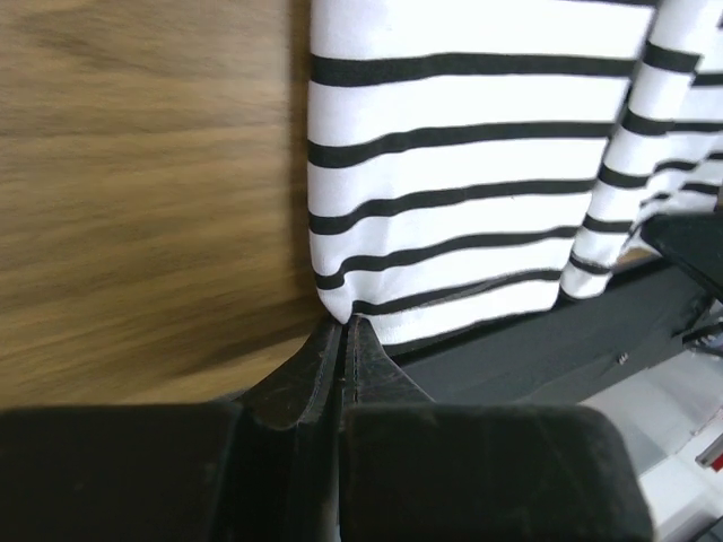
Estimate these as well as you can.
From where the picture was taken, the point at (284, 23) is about 9 centimetres away.
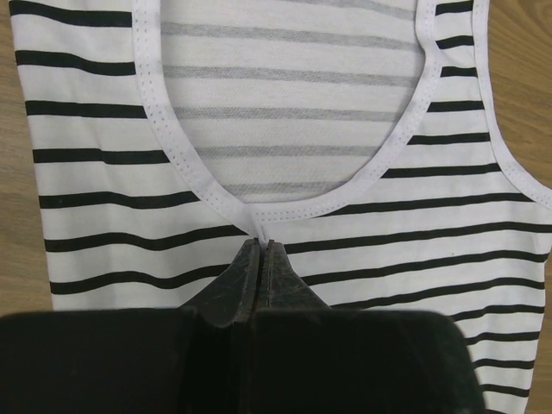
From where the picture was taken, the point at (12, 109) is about 14 centimetres away.
